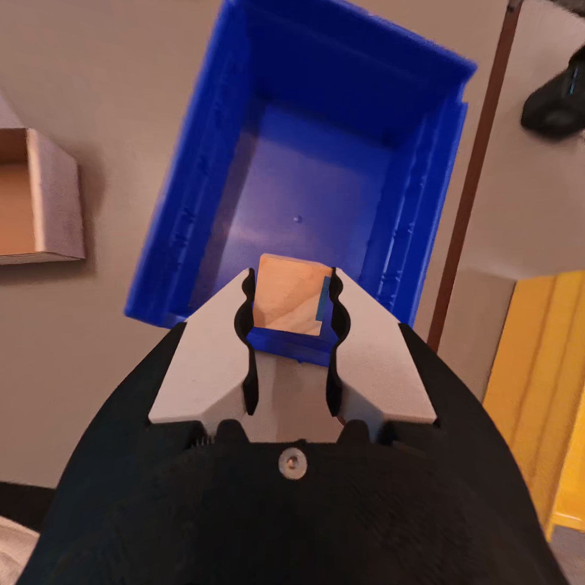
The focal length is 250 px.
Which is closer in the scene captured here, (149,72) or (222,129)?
(222,129)

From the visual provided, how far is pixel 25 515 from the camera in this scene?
0.991ft

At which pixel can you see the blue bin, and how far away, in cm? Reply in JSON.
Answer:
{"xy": [317, 164], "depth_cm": 29.4}

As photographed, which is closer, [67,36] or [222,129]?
[222,129]

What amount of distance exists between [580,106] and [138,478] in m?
0.526

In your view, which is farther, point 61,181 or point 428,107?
point 428,107

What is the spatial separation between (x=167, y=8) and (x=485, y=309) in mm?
528

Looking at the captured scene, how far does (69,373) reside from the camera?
0.843 feet

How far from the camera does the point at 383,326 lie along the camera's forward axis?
0.090 metres

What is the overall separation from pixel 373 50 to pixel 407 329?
0.262m

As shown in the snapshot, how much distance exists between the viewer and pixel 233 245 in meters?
0.279

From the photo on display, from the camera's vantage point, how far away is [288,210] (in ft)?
0.947

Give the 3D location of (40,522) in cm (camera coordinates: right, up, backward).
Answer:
(-31.4, -28.7, -30.6)

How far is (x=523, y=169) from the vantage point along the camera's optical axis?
34.3 centimetres

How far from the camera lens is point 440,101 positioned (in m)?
0.242

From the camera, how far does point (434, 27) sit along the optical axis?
1.047ft

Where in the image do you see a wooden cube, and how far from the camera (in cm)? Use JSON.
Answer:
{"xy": [289, 297], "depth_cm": 13.1}

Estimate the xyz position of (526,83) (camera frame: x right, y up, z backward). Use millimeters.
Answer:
(327, 293, -344)

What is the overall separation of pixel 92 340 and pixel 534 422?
1.580 ft
